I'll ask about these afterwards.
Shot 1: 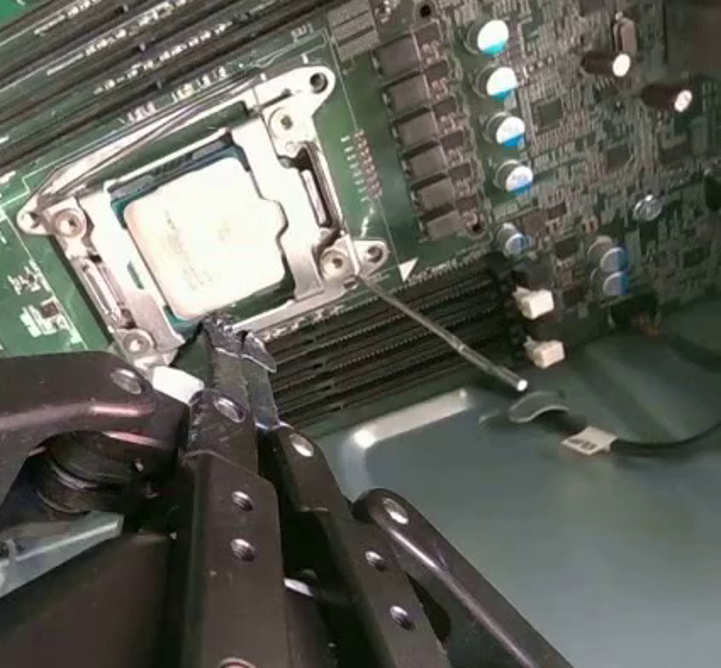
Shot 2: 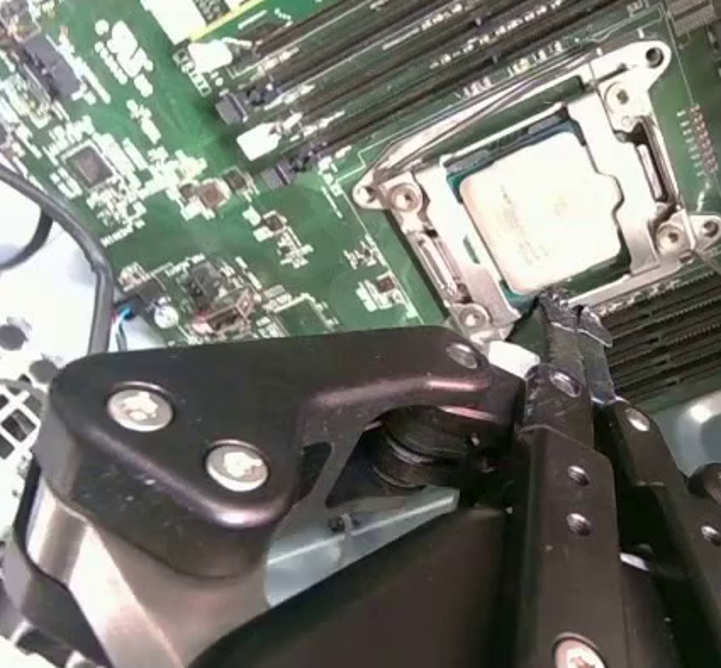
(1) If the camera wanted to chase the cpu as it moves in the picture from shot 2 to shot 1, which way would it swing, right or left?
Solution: left
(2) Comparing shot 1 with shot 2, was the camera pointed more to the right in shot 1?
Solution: yes
